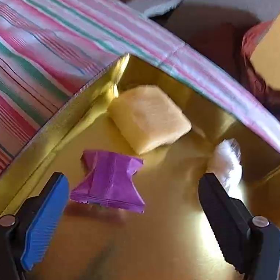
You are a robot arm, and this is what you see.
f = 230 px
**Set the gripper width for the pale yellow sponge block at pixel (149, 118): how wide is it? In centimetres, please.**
roughly 6.5 cm

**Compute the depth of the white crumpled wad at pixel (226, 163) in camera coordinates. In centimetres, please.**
roughly 22.5 cm

